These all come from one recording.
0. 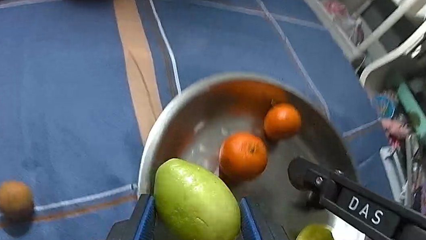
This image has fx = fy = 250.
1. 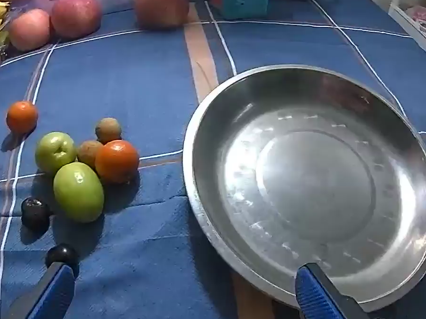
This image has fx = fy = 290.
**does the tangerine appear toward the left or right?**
Left.

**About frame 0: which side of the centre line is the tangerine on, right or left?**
Right.

